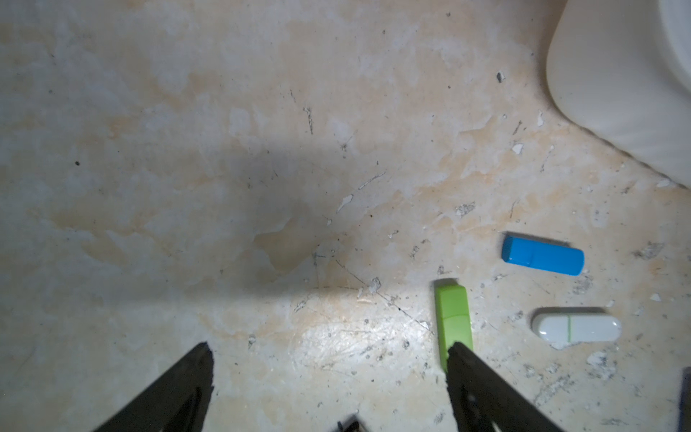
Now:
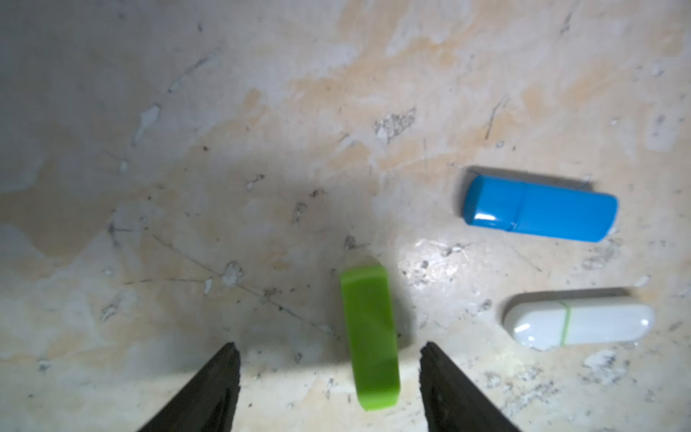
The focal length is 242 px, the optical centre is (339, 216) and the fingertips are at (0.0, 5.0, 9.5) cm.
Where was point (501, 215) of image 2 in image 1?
[523, 258]
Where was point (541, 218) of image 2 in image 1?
[545, 261]
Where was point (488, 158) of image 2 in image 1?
[512, 227]
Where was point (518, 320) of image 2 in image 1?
[540, 323]
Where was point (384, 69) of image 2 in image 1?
[459, 183]
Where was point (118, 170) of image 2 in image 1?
[325, 224]
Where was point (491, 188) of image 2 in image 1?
[516, 243]
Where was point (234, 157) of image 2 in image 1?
[384, 221]
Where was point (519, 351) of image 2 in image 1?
[543, 349]
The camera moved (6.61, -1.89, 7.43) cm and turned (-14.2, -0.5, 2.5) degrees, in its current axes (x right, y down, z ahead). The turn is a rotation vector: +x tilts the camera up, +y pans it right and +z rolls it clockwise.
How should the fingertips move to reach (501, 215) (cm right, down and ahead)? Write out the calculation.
In image 1: (523, 258)
Lens distortion: small, but non-square pixels can throw off triangulation
Depth ≈ 8.2 cm
Right of the camera = (x - centre x) × depth / focal length = (501 - 339) × 8.2 / 242 = 5.5 cm
Down from the camera = (y - centre y) × depth / focal length = (215 - 216) × 8.2 / 242 = 0.0 cm
From the fingertips = (right, down, depth) - fingertips = (5.5, 0.0, 8.2) - (0.0, 5.0, 9.5) = (5.5, -5.0, -1.3) cm
Between the fingers? no
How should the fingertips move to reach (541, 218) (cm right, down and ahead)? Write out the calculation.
In image 1: (545, 261)
Lens distortion: small, but non-square pixels can throw off triangulation
Depth ≈ 8.3 cm
Right of the camera = (x - centre x) × depth / focal length = (541 - 339) × 8.3 / 242 = 6.9 cm
Down from the camera = (y - centre y) × depth / focal length = (218 - 216) × 8.3 / 242 = 0.1 cm
From the fingertips = (right, down, depth) - fingertips = (6.9, 0.1, 8.3) - (0.0, 5.0, 9.5) = (6.9, -4.9, -1.2) cm
Between the fingers? no
